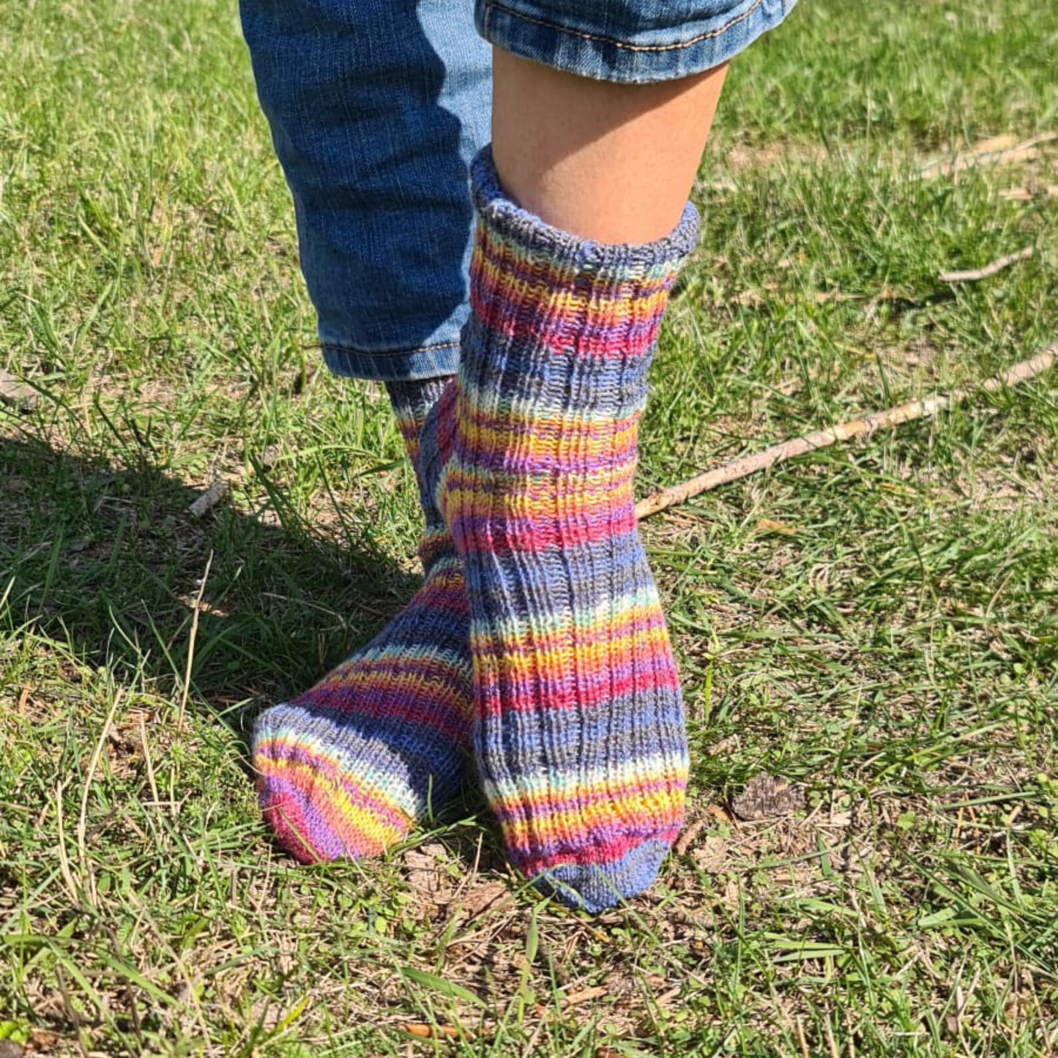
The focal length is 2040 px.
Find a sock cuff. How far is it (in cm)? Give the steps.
Pixel: (573, 245)
Edges: (474, 203), (677, 266)
Span in the image = √((677 − 474)² + (266 − 203)²) = 213 px
Real span ≈ 8.6 cm
Distance from the camera = focal length × real span ÷ span in the image = 2040 × 8.6 ÷ 213 = 82.4 cm
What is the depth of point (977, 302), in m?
1.44
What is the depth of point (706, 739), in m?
1.02
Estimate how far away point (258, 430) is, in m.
1.23
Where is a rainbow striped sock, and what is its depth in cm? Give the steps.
Pixel: (561, 547)
Edges: (487, 150), (587, 907)
Span in the image = √((587 − 487)² + (907 − 150)²) = 764 px
Real span ≈ 33.6 cm
Distance from the camera = focal length × real span ÷ span in the image = 2040 × 33.6 ÷ 764 = 89.7 cm
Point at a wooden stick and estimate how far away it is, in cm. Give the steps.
Pixel: (988, 268)
Edges: (941, 282), (1034, 252)
Span in the image = √((1034 − 941)² + (282 − 252)²) = 98 px
Real span ≈ 7.2 cm
Distance from the camera = focal length × real span ÷ span in the image = 2040 × 7.2 ÷ 98 = 149.9 cm
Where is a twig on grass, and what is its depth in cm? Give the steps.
Pixel: (83, 803)
Edges: (90, 905), (120, 687)
Span in the image = √((120 − 90)² + (905 − 687)²) = 220 px
Real span ≈ 9.4 cm
Distance from the camera = focal length × real span ÷ span in the image = 2040 × 9.4 ÷ 220 = 87.2 cm
